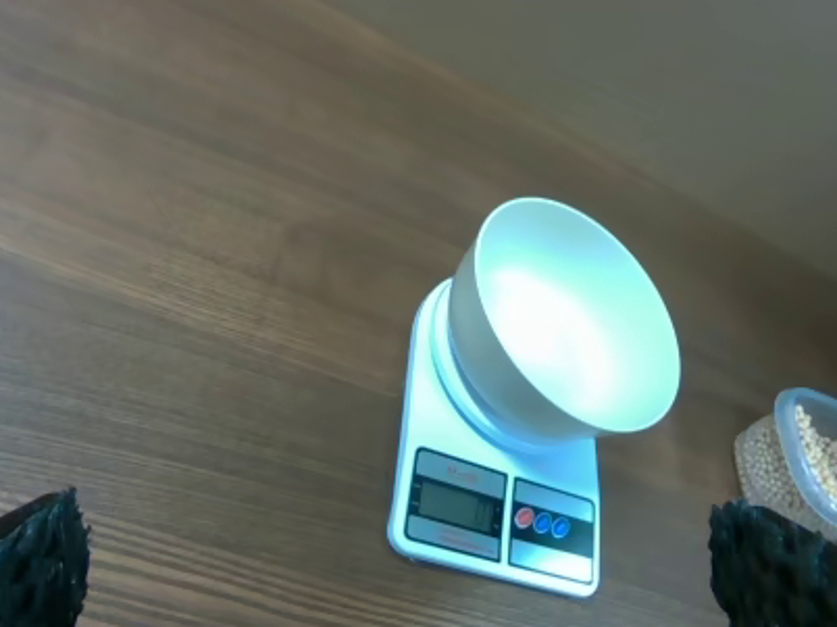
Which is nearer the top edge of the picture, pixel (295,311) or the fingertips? Pixel (295,311)
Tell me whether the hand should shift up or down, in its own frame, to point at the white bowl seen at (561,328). Down
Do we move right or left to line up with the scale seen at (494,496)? Right
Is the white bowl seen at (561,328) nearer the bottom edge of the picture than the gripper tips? No
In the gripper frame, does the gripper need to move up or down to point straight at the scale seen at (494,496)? Down
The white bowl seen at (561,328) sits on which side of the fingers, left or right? Right
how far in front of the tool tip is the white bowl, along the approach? 0.370 metres
